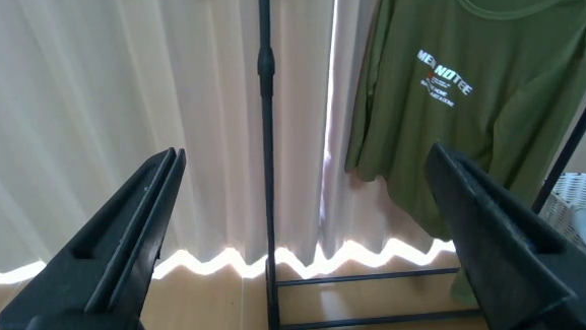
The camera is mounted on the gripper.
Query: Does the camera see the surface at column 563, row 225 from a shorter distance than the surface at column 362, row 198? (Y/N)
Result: Y.
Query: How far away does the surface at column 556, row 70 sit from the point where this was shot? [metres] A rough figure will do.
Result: 0.54 m.
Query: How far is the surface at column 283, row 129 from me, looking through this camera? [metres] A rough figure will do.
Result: 0.98 m.
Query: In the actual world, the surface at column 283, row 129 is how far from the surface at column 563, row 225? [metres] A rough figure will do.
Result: 0.76 m.
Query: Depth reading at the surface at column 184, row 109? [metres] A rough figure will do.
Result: 0.86 m.
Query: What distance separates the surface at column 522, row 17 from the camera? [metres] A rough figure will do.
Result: 0.56 m.
